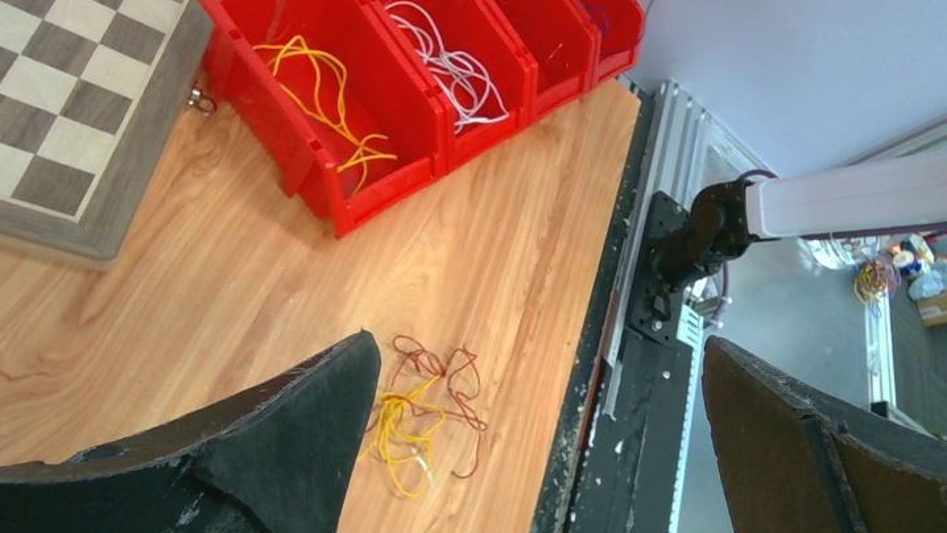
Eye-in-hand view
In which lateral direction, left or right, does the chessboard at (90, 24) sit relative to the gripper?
left

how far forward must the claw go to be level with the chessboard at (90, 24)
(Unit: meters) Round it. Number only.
0.29

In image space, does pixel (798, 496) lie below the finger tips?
yes

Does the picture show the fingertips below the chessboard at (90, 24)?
yes

